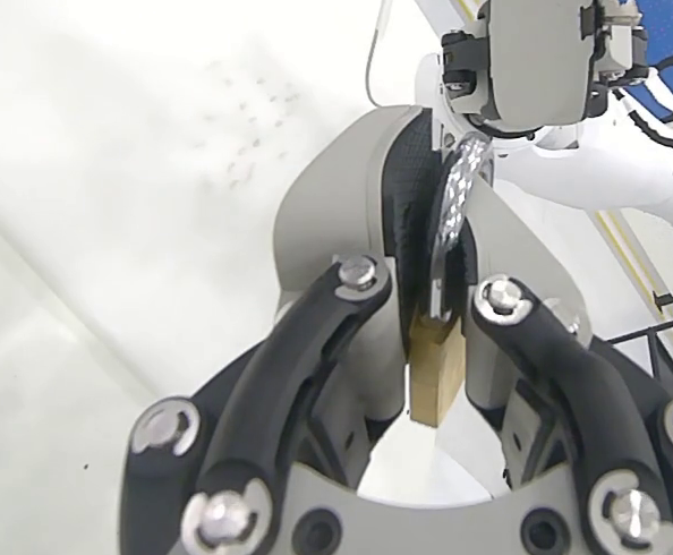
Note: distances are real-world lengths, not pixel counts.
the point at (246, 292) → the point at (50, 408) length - 4 inches
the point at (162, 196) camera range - 11 inches
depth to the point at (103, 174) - 10 inches
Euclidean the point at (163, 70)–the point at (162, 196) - 3 inches
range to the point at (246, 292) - 12 inches
